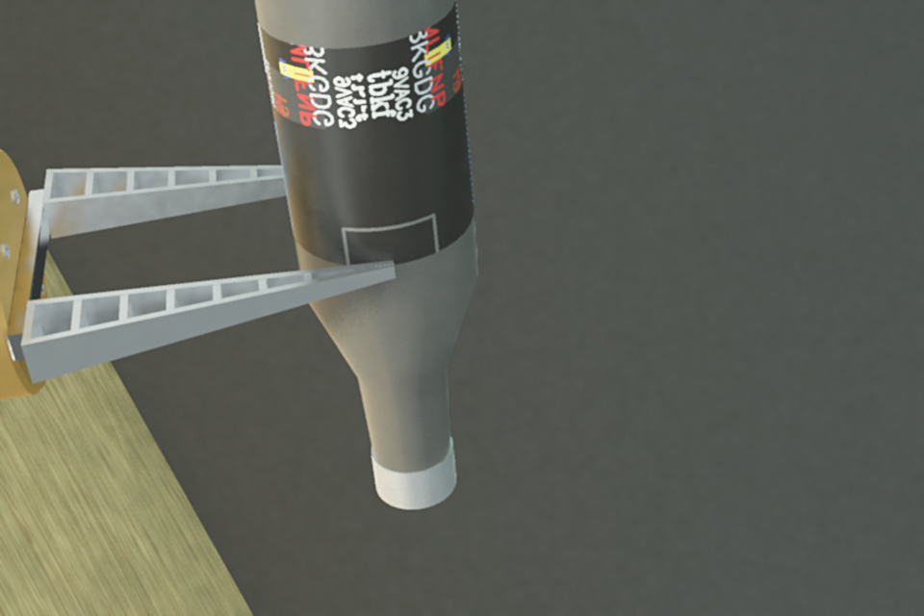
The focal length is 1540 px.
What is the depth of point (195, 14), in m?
1.69
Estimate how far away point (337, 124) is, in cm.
45.5
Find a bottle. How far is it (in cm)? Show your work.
Pixel: (382, 204)
Edge pixels: (297, 257), (476, 242)
Span in pixels = √((476 - 297)² + (257 - 242)²) = 180 px
Actual span ≈ 5.8 cm
Distance = focal length · actual span / span in pixels = 1540 · 5.8 / 180 = 49.6 cm
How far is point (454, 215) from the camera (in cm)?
48.6
